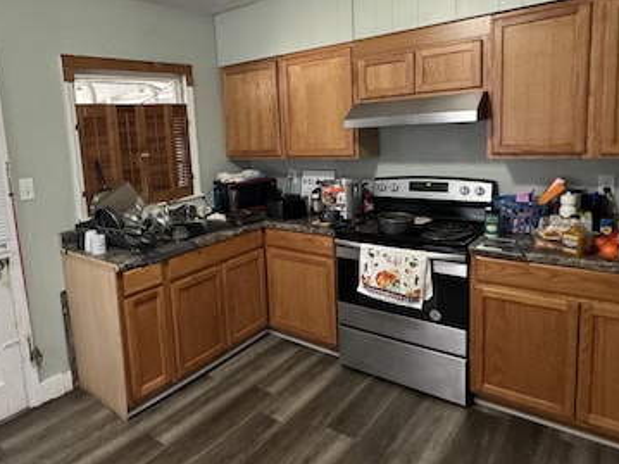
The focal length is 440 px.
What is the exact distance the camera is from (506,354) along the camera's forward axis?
2443mm

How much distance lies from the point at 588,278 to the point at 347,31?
1848 mm

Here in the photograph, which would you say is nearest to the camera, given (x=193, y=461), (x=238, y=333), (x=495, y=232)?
(x=193, y=461)

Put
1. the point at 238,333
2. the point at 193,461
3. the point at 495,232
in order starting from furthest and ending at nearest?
the point at 238,333, the point at 495,232, the point at 193,461

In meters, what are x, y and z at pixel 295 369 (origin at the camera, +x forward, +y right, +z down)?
(2.93, -0.12, 0.86)

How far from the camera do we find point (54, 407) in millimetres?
2464

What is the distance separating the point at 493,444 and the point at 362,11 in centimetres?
242

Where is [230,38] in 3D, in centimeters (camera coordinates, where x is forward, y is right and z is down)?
(325, -63, -151)

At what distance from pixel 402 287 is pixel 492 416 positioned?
2.49 feet

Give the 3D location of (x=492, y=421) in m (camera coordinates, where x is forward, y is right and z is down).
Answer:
(2.50, 0.88, 0.93)

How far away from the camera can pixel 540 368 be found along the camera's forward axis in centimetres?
238

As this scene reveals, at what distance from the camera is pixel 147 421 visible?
2.39 m

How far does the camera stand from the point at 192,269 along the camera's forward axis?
262cm

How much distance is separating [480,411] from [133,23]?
3074mm

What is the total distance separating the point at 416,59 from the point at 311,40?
0.74 meters

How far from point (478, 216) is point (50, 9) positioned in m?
2.81

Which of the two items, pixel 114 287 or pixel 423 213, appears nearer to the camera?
pixel 114 287

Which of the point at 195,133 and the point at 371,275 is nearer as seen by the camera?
the point at 371,275

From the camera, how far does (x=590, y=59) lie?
220 cm

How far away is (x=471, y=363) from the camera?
99.9 inches

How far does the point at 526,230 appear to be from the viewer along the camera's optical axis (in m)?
2.67

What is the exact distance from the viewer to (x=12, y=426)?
7.55ft
